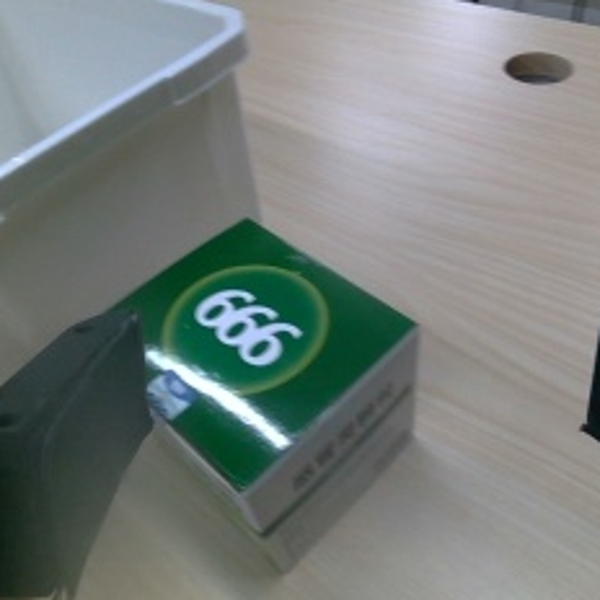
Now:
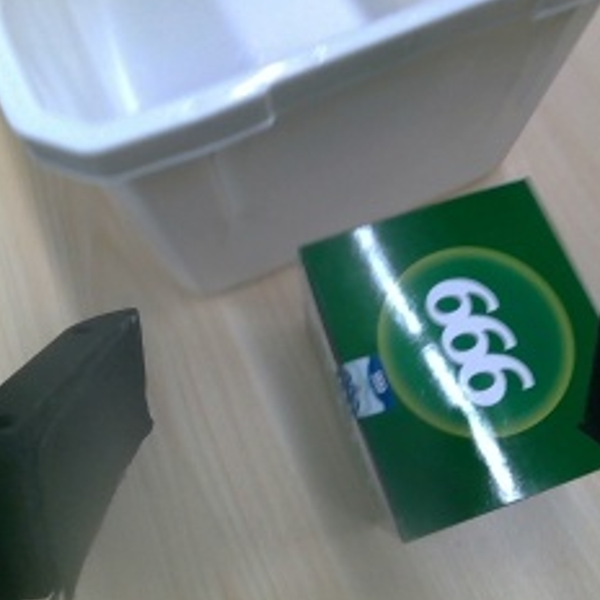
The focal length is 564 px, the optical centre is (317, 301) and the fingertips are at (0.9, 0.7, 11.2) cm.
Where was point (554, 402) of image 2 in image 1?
[321, 339]
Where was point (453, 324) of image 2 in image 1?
[223, 322]
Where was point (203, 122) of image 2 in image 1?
out of view
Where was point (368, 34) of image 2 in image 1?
[50, 140]
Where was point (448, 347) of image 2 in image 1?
[224, 338]
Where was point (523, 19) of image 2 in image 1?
[170, 108]
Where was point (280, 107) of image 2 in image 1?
[4, 207]
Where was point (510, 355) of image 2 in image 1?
[277, 322]
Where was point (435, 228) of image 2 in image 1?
[189, 269]
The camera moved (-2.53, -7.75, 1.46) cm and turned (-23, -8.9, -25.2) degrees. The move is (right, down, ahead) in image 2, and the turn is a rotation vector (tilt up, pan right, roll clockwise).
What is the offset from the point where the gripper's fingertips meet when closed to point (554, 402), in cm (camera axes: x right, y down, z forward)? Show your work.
Same point in image 1: (321, 339)
Lens distortion: small
Corrected for the turn = (321, 339) rotated by (23, 8.9, 25.2) degrees = (444, 130)
Parallax in y = 130 − 402 = -272 px
Pixels from centre = 130 − 301 = -171 px
Depth = (focal length × move down − pixels from centre × move ahead) / parallax = (564 × (-7.75) − (-171) × 1.46) / (-272) = (-4371 − (-249.66)) / (-272) = -4121.34 / (-272) = 15.2 cm
Right of the camera = (x − centre x) × depth / focal length = (554 − 317) × 15.2 / 564 = 6.4 cm
Down from the camera = (y − centre y) × depth / focal length = (402 − 301) × 15.2 / 564 = 2.7 cm
From the fingertips = (right, down, depth) − fingertips = (6.4, 2.7, 15.2) − (0.9, 0.7, 11.2) = (5.5, 2.0, 4.0) cm
Would the fingertips close on that exact spot? no
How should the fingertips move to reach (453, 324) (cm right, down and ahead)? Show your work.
Same point in image 1: (223, 322)
Lens distortion: small
Corrected for the turn = (223, 322) rotated by (23, 8.9, 25.2) degrees = (358, 68)
Parallax in y = 68 − 324 = -256 px
Pixels from centre = 68 − 301 = -233 px
Depth = (focal length × move down − pixels from centre × move ahead) / parallax = (564 × (-7.75) − (-233) × 1.46) / (-256) = (-4371 − (-340.18)) / (-256) = -4030.82 / (-256) = 15.7 cm
Right of the camera = (x − centre x) × depth / focal length = (453 − 317) × 15.7 / 564 = 3.8 cm
Down from the camera = (y − centre y) × depth / focal length = (324 − 301) × 15.7 / 564 = 0.6 cm
From the fingertips = (right, down, depth) − fingertips = (3.8, 0.6, 15.7) − (0.9, 0.7, 11.2) = (2.9, -0.1, 4.5) cm
Would the fingertips close on that exact spot? no
